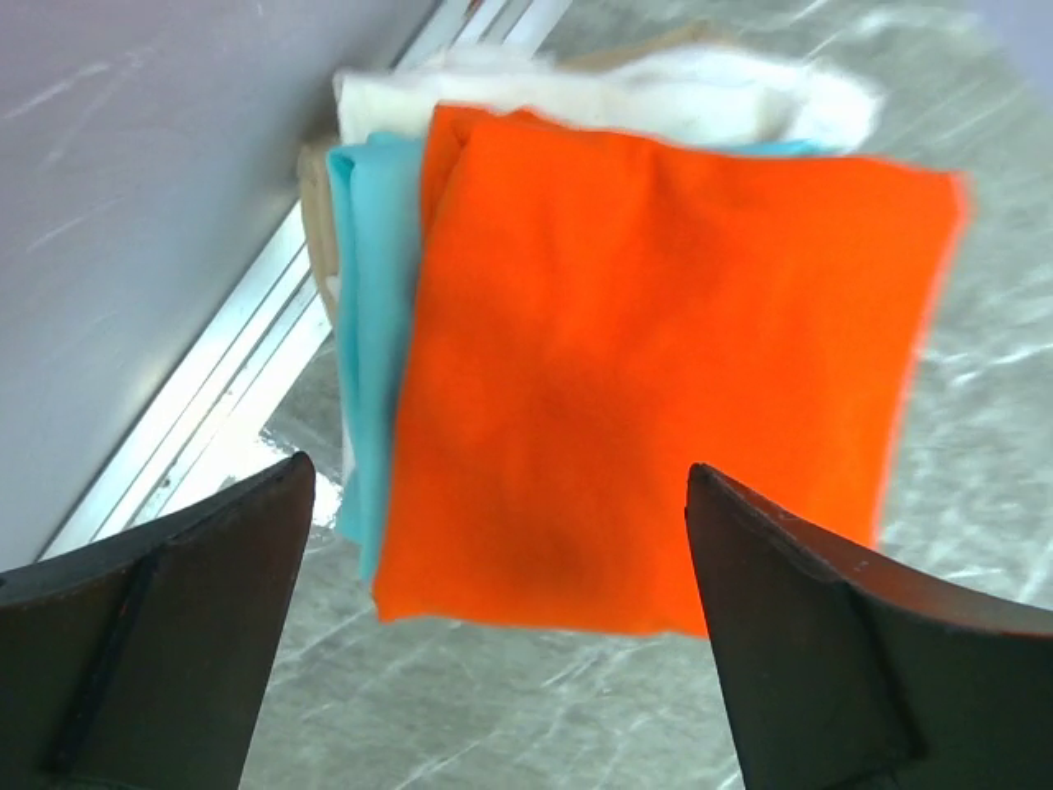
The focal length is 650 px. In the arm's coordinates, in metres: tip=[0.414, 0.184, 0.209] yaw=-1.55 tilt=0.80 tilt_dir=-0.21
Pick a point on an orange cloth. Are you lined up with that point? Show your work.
Orange cloth: pixel (645, 308)
Going straight down, the gripper lands at: (455, 422)
Offset right in the image ≈ 0.074 m
Offset up in the image ≈ 0.041 m
Image right, in the arm's axes = (cos(yaw), sin(yaw)) = (cos(-1.55), sin(-1.55)) = (0.021, -1.000)
Image up, in the arm's axes = (-sin(yaw), cos(yaw)) = (1.000, 0.021)
Move = offset right × image right + offset up × image up = 0.074 × (0.021, -1.000) + 0.041 × (1.000, 0.021) = (0.043, -0.073) m
New position = tip + move = (0.414, 0.184) + (0.043, -0.073) = (0.457, 0.111) m
Distance to move = √(0.043² + (-0.073)²) = 0.085 m
Lined up (within 0.02 m)? 0.085 ≥ 0.02, so no
